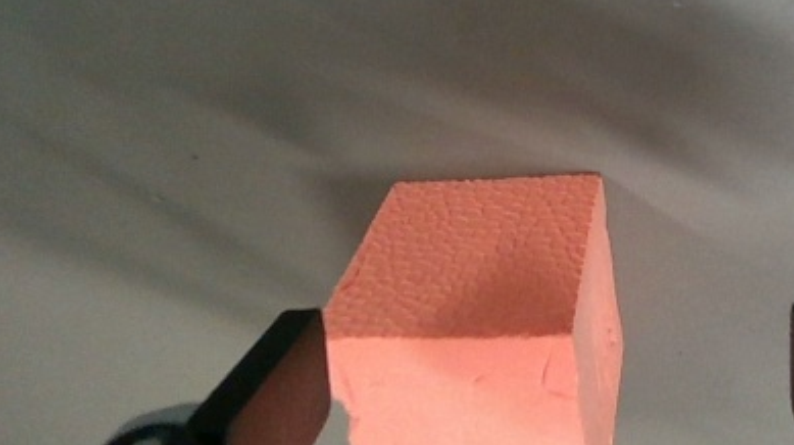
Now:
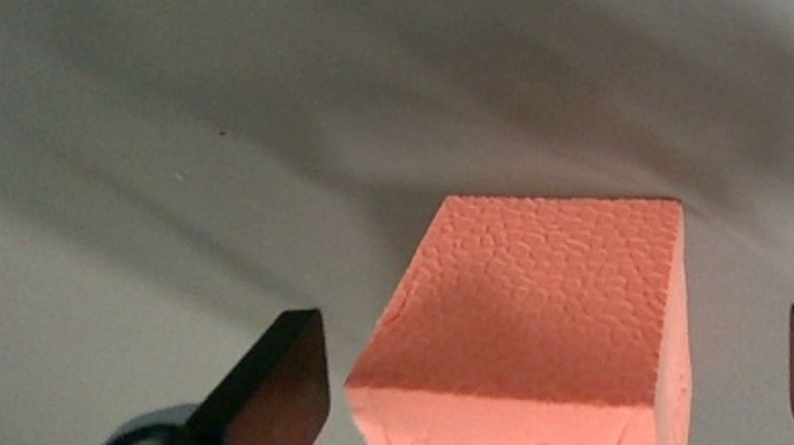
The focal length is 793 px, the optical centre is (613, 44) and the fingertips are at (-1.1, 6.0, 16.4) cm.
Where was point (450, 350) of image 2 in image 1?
[398, 305]
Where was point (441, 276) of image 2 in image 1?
[391, 247]
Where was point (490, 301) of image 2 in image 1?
[434, 264]
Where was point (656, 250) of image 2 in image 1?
[577, 214]
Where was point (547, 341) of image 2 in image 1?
[483, 291]
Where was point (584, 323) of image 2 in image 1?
[515, 275]
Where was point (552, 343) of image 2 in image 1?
[487, 293]
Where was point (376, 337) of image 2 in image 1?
[334, 300]
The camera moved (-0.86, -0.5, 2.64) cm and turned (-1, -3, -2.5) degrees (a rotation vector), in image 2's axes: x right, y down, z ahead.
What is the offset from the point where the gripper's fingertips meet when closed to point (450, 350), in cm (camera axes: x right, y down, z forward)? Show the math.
Match in image 1: (398, 305)
Lens distortion: small
With the camera's turn undone = (398, 305) rotated by (1, 3, 2.5) degrees = (432, 278)
Disparity in y = 278 - 350 = -72 px
Pixels from centre = 278 - 44 = 234 px
Depth = (focal length · move down - pixels from centre · move ahead) / disparity = (793 · (-0.5) - 234 · 2.64) / (-72) = (-396.5 - 617.76) / (-72) = -1014.26 / (-72) = 14.1 cm
Right of the camera = (x - centre x) · depth / focal length = (450 - 613) · 14.1 / 793 = -2.9 cm
Down from the camera = (y - centre y) · depth / focal length = (350 - 44) · 14.1 / 793 = 5.4 cm
Offset = (right, down, depth) - fingertips = (-2.9, 5.4, 14.1) - (-1.1, 6.0, 16.4) = (-1.8, -0.6, -2.3) cm
Would the fingertips close on that exact spot? yes
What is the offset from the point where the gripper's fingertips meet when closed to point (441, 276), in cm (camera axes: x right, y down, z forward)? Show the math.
Match in image 1: (391, 247)
Lens distortion: small
With the camera's turn undone = (391, 247) rotated by (1, 3, 2.5) degrees = (428, 221)
Disparity in y = 221 - 276 = -55 px
Pixels from centre = 221 - 44 = 177 px
Depth = (focal length · move down - pixels from centre · move ahead) / disparity = (793 · (-0.5) - 177 · 2.64) / (-55) = (-396.5 - 467.28) / (-55) = -863.78 / (-55) = 15.7 cm
Right of the camera = (x - centre x) · depth / focal length = (441 - 613) · 15.7 / 793 = -3.4 cm
Down from the camera = (y - centre y) · depth / focal length = (276 - 44) · 15.7 / 793 = 4.6 cm
Offset = (right, down, depth) - fingertips = (-3.4, 4.6, 15.7) - (-1.1, 6.0, 16.4) = (-2.3, -1.4, -0.7) cm
Would the fingertips close on that exact spot? maybe
